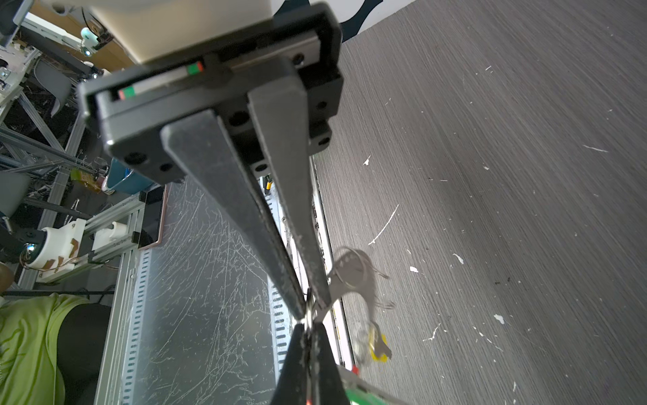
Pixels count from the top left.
**Which has the larger distance to the camera, the surface at (437,33) or the surface at (389,275)?**
surface at (437,33)

**depth from camera for the surface at (572,266)
Use centimeters. Roughly is fine.**
27

**The surface at (489,385) — depth? Use centimeters. Roughly is fine.**
26

**How far is the surface at (399,89) from me, looking through this camera? Use centimeters. Roughly is fine.**
44

**I need to know: is the surface at (179,335) over 80 cm from the camera? (yes/no)**
no

**What's the spatial distance between the surface at (179,335) and the surface at (572,266)? Use centimeters. Roughly is fine.**
63

